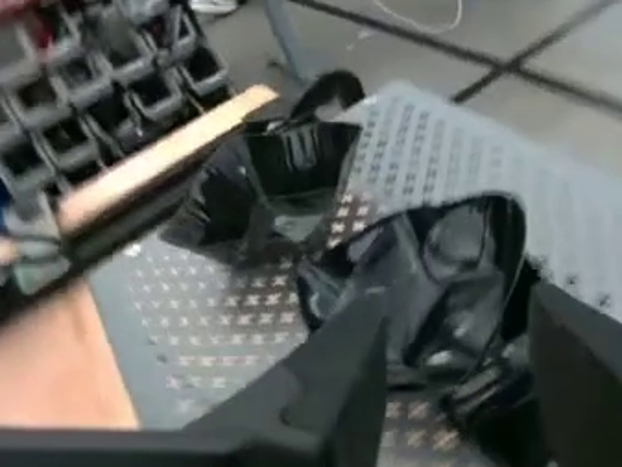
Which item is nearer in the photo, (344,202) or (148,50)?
(344,202)

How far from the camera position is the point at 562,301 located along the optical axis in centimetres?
9.3

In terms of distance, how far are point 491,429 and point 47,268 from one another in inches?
21.92

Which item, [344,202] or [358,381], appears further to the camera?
[344,202]

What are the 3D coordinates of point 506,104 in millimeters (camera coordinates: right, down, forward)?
(711, -468, 2068)

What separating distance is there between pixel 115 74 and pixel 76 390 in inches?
72.22

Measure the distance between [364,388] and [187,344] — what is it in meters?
0.225

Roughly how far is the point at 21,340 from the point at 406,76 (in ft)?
6.893

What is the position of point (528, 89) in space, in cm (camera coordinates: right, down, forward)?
(80.2, -52.9, 208.4)

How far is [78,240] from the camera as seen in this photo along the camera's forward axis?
0.683m

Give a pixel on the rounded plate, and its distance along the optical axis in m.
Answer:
(430,294), 0.228 m

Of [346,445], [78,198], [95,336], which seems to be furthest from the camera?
[78,198]

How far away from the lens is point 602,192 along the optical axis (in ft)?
0.849

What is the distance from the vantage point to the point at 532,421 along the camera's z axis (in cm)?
19.5

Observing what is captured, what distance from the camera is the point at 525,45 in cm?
230.8

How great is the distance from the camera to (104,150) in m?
2.260

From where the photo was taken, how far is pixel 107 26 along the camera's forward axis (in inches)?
84.67

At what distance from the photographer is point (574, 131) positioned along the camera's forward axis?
5.984 feet
